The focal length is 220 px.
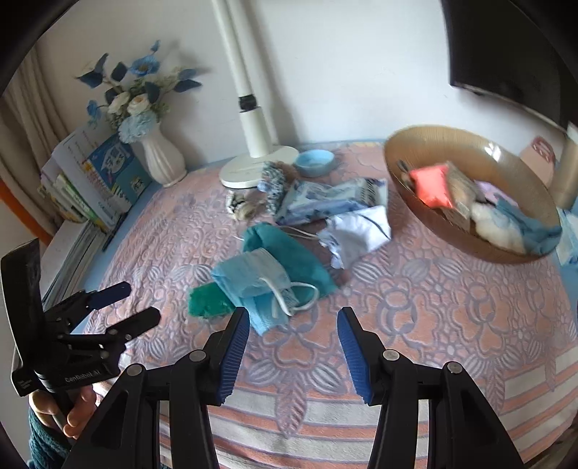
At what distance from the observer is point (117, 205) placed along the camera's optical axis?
1.497ft

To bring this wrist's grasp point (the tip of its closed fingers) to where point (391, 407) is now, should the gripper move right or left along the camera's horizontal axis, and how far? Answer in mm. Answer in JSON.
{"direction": "right", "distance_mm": 28}

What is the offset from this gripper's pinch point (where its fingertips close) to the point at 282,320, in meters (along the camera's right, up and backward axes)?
(-0.008, -0.020, -0.059)

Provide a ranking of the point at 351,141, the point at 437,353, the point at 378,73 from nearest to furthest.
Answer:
the point at 437,353, the point at 378,73, the point at 351,141

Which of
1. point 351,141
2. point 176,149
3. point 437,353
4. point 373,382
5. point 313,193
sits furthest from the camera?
point 176,149

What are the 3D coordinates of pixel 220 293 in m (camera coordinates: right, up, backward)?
(-0.072, -0.039, -0.218)

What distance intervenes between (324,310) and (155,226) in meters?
0.34

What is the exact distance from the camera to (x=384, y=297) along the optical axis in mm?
200

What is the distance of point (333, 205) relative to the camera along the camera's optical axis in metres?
0.23

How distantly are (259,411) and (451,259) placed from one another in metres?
0.25

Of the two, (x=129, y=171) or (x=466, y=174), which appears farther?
(x=129, y=171)

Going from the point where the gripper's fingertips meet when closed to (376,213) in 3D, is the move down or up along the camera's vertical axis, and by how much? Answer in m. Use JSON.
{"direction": "up", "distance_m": 0.078}

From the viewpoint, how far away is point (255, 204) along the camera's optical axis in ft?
1.08

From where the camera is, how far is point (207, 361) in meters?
0.07

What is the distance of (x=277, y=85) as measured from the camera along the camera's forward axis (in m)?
0.34

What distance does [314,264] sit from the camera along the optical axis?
0.23 meters

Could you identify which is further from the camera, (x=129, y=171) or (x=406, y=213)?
(x=129, y=171)

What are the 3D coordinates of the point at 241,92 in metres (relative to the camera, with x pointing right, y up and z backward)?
(-0.089, 0.293, -0.314)

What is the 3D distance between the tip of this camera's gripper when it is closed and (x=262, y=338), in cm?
9.1

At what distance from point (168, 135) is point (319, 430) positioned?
0.63 metres

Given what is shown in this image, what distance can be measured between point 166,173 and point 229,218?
0.901 ft

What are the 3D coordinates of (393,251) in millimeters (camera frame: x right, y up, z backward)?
(113, 5, -228)

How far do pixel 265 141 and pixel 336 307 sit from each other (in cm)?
33.7

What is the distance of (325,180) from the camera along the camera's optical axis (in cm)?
32.6

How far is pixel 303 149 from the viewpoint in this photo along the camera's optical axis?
422mm

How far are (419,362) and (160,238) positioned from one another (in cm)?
40.1
